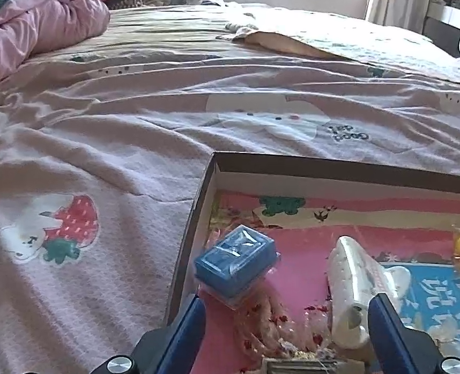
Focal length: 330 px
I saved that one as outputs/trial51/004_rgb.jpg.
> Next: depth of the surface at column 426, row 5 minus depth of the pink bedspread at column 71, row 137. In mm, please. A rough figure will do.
Roughly 1744 millimetres farther from the camera.
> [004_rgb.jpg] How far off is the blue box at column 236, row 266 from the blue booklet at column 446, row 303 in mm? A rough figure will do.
Just about 145 millimetres.
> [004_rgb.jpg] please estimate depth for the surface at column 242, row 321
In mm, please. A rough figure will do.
Roughly 167 millimetres.
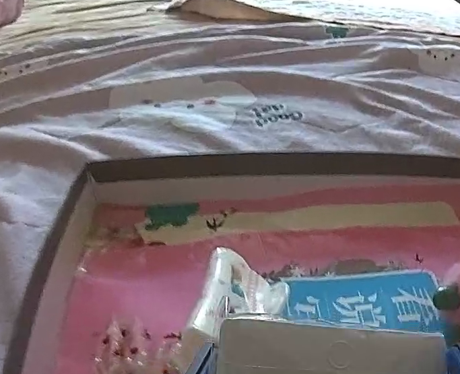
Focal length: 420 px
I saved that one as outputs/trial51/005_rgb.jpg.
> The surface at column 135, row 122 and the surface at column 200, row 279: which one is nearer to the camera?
That's the surface at column 200, row 279.
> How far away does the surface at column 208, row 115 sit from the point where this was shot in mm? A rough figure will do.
Close to 386 millimetres.
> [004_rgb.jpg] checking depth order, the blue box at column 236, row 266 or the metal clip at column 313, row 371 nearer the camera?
The metal clip, by the look of it.
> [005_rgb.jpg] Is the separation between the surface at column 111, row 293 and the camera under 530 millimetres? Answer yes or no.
yes
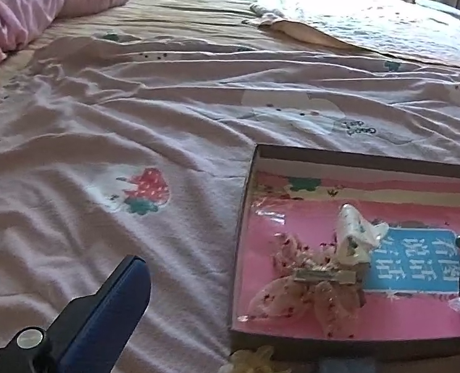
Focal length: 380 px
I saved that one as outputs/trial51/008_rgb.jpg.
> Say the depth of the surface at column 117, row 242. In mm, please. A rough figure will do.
It's roughly 326 millimetres from the lens.
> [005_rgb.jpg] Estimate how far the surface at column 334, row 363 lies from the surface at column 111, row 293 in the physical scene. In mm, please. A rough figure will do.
About 161 millimetres, straight-line.
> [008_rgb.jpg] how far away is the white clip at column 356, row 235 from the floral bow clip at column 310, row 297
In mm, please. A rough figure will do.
They're about 61 millimetres apart.
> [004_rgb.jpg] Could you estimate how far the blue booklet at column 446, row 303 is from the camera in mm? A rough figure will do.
Roughly 176 millimetres.
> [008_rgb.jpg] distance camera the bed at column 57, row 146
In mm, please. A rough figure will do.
I'd say 431 millimetres.
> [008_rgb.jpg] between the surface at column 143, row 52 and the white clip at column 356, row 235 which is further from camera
The surface at column 143, row 52 is further.
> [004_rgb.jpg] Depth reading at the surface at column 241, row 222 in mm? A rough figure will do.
Approximately 245 millimetres.
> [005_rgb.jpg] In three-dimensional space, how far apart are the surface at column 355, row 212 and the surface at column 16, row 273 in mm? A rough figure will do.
225 millimetres
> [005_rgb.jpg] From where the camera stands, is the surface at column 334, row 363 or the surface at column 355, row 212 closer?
Pretty sure it's the surface at column 334, row 363.
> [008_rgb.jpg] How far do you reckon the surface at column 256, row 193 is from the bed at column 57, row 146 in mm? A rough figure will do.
I'd say 249 millimetres.
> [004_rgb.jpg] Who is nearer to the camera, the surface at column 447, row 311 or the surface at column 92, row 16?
The surface at column 447, row 311.
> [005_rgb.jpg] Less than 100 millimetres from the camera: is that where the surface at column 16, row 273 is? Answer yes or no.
no
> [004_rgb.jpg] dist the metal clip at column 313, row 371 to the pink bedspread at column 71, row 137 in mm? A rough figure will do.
Somewhere around 339 millimetres.
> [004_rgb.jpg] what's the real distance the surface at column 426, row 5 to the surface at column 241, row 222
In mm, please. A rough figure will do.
2878 millimetres
